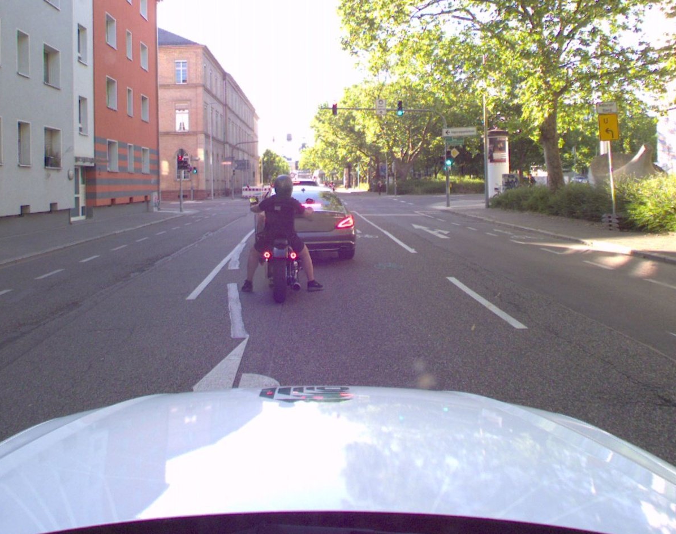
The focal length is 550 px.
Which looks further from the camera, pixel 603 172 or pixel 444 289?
pixel 603 172

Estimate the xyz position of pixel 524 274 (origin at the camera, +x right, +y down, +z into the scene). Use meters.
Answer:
(2.92, 0.06, 9.14)

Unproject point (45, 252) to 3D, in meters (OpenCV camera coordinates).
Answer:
(-7.06, -0.35, 12.75)

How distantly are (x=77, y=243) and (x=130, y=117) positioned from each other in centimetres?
1309

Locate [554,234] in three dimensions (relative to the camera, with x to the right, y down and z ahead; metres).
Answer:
(5.85, -0.96, 15.65)

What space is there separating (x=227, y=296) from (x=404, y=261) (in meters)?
4.03

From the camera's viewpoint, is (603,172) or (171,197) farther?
(171,197)

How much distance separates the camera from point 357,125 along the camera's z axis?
192ft

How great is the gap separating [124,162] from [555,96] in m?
18.7

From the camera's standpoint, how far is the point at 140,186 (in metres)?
27.1

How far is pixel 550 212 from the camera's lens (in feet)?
67.4

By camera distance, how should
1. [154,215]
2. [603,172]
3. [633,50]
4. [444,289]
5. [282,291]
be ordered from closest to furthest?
[282,291] → [444,289] → [603,172] → [633,50] → [154,215]

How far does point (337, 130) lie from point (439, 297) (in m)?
68.5

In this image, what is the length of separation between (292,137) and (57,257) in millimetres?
40501

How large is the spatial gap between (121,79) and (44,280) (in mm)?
18032

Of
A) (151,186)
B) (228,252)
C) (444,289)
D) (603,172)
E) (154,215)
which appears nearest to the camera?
(444,289)

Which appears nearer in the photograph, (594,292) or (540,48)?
(594,292)

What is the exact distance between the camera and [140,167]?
88.8ft

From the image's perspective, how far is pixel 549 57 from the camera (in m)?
17.3

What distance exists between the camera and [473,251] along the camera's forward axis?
39.3ft

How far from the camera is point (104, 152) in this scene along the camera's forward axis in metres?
22.1

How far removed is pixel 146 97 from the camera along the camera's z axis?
2788cm

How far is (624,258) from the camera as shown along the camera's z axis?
11.1m
